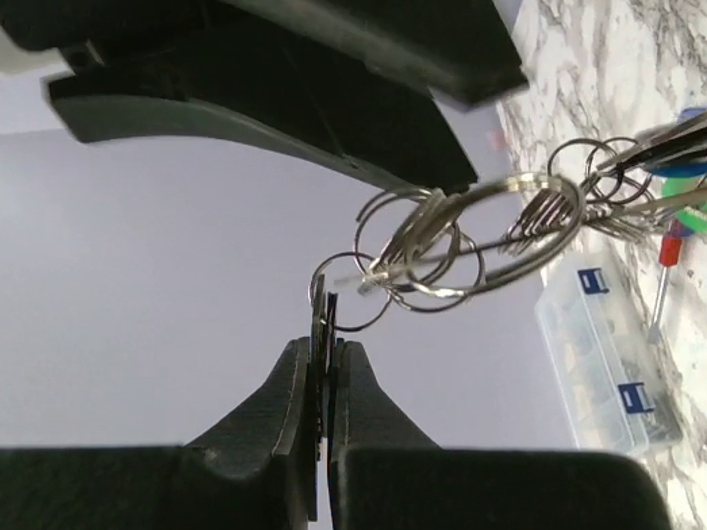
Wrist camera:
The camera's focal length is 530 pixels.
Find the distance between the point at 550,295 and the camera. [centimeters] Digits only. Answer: 59.3
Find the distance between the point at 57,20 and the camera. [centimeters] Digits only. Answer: 13.9
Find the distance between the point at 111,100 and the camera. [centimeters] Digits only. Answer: 14.9
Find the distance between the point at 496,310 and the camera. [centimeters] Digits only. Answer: 73.3
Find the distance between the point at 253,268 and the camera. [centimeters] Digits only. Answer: 75.8
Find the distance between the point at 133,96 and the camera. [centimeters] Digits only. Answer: 14.6
